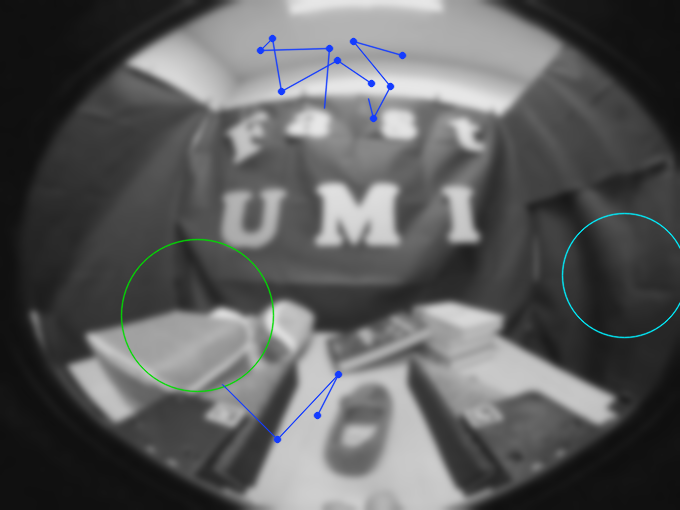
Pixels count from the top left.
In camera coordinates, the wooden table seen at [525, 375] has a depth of 12 inches.
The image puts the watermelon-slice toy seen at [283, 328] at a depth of 22 inches.
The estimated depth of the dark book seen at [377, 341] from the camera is 21 inches.
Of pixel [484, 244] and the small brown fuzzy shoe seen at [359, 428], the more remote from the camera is pixel [484, 244].
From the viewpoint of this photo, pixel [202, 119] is 38 inches away.
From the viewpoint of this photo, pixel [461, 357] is 17 inches away.
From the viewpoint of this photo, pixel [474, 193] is 36 inches away.
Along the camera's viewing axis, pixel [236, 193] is 40 inches out.
